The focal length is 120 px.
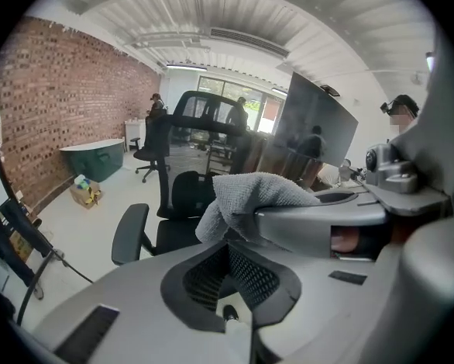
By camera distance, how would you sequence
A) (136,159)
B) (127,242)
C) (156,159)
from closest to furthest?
(127,242)
(156,159)
(136,159)

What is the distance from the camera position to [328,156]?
108.0 centimetres

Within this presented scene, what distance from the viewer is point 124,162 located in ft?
6.632

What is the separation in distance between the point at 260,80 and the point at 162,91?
11.094 feet

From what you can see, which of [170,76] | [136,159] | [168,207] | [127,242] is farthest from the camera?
[170,76]

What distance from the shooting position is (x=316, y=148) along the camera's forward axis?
101.9 cm

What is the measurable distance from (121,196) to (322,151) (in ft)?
8.361

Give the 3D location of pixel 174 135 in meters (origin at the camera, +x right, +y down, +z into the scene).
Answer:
(-0.234, -0.207, 0.476)

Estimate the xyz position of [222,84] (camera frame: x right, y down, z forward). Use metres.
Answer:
(-0.184, -3.442, 3.379)

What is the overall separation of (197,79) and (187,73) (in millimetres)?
387

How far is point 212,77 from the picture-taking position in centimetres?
317.8

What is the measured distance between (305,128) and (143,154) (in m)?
2.121

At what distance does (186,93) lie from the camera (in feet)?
1.281

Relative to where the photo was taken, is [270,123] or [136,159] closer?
[136,159]

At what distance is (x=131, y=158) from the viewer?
223.5cm

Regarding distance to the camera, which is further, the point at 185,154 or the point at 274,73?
the point at 274,73

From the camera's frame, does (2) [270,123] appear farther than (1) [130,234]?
Yes

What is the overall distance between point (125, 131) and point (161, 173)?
308.9 cm

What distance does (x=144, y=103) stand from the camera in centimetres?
262.3

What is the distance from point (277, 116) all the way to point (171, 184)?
4.801 metres

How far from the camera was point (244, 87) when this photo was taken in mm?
3416

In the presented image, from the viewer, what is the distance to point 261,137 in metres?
1.280

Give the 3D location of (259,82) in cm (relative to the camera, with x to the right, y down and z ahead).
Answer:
(112.1, -337.8, 315.9)
